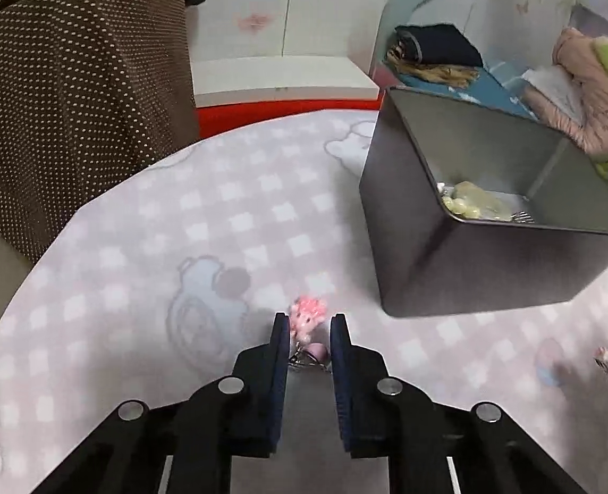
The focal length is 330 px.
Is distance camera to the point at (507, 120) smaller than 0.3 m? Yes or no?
Yes
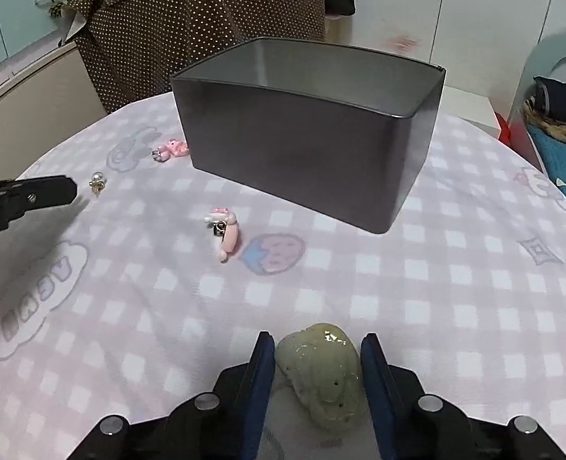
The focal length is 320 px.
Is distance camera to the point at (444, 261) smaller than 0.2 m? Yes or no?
Yes
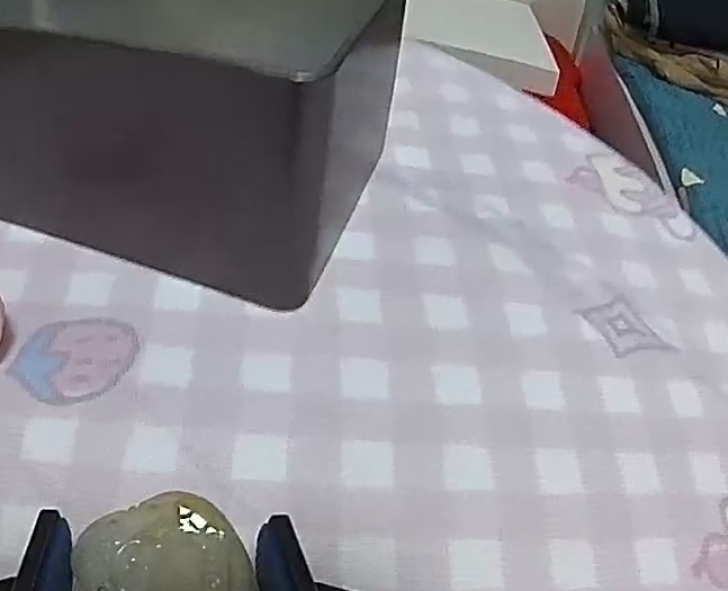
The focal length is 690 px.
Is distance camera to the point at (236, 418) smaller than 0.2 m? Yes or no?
Yes
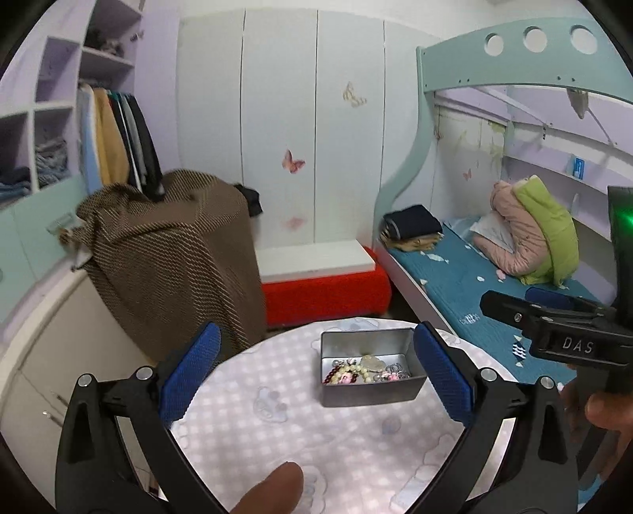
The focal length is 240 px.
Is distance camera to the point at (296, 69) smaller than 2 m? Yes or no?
Yes
